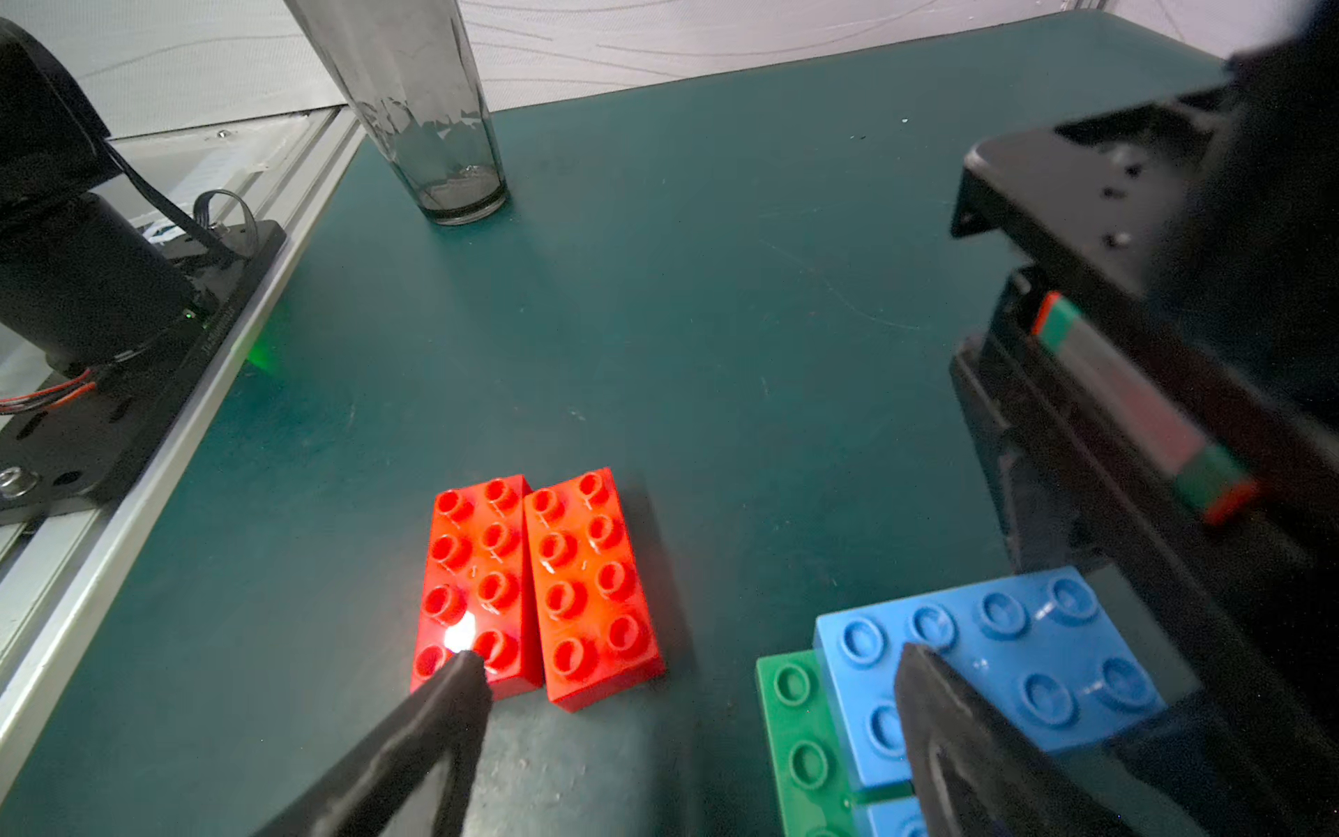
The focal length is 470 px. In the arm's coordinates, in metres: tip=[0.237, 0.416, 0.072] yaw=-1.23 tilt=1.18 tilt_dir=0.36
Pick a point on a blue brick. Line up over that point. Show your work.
Blue brick: pixel (1014, 653)
Where the gripper would land: (684, 738)
Gap right in the picture ~ 0.076 m
Gap up in the picture ~ 0.008 m
Picture right, in the arm's axes = (cos(yaw), sin(yaw)) = (cos(-1.23), sin(-1.23)) = (0.334, -0.942)
Picture up, in the arm's axes = (-sin(yaw), cos(yaw)) = (0.942, 0.334)
Move = gap right * picture right + gap up * picture up = 0.076 * (0.334, -0.942) + 0.008 * (0.942, 0.334) = (0.033, -0.069) m
Target = tip + move = (0.237, 0.416) + (0.033, -0.069) = (0.270, 0.347) m
Distance to move = sqrt(0.033**2 + (-0.069)**2) = 0.076 m
Lined up before moving (within 0.02 m)? 0.076 >= 0.02, so no
